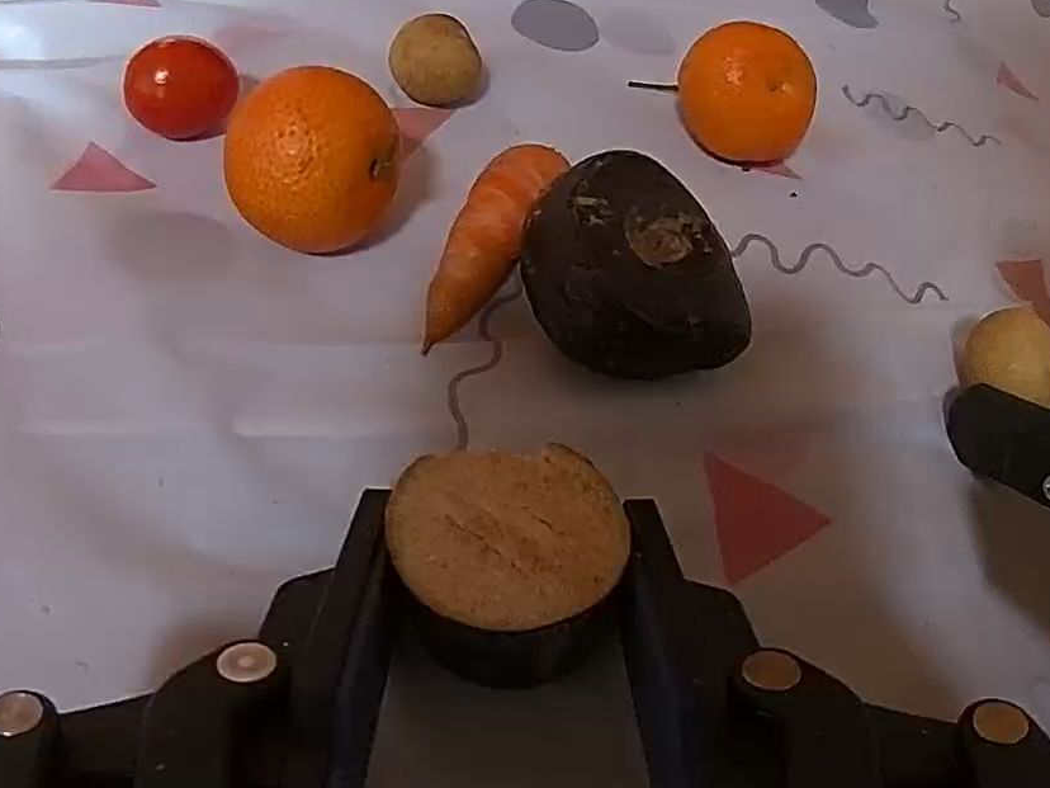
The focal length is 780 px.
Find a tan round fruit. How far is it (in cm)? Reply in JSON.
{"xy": [436, 66], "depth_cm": 20.3}
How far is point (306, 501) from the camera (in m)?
0.12
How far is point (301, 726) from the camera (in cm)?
6.8
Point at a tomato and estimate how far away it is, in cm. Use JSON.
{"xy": [176, 78], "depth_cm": 17.7}
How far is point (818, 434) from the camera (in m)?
0.15
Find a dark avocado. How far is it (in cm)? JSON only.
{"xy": [634, 289], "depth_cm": 14.0}
